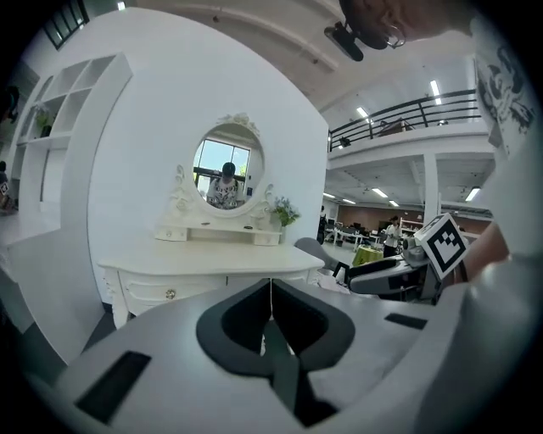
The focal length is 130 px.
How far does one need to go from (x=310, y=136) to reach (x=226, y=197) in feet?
3.02

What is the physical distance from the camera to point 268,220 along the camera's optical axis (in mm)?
891

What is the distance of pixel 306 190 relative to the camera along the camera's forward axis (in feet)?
3.51

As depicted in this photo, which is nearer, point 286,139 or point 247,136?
point 247,136

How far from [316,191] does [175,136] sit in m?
1.16

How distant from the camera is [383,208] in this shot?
188.76 inches

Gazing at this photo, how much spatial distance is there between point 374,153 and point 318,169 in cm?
202.6

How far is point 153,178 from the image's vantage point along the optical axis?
55.4cm

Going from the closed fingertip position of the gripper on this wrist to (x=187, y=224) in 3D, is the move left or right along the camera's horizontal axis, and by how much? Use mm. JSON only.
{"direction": "left", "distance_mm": 468}

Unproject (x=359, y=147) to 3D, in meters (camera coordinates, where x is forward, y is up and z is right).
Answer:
(2.232, 1.507, 1.893)

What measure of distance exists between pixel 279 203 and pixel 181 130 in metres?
0.76

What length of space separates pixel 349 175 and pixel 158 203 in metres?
4.14

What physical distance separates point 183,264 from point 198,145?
65.7 cm

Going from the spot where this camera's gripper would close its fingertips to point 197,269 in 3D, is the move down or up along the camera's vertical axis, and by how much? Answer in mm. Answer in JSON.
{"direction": "down", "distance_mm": 129}

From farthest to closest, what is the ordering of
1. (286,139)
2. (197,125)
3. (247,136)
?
(286,139) → (247,136) → (197,125)

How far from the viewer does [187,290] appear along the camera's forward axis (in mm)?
360

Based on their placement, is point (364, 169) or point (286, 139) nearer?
point (286, 139)

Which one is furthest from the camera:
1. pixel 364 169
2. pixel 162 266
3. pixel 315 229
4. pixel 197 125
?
pixel 364 169

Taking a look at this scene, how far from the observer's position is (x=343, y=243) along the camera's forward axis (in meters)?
5.17

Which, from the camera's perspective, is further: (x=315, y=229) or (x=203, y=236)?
(x=315, y=229)

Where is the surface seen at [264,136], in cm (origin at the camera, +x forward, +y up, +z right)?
(81.5, 57.3, -4.6)

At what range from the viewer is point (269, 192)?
0.88 m

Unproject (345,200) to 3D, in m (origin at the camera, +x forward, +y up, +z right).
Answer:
(4.889, 0.701, 3.117)

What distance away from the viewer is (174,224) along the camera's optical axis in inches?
25.01

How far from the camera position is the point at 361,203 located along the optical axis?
5234mm

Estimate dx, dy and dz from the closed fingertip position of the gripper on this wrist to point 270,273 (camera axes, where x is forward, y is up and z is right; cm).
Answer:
(37.2, -16.8, -1.0)

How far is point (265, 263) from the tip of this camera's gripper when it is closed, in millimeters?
457
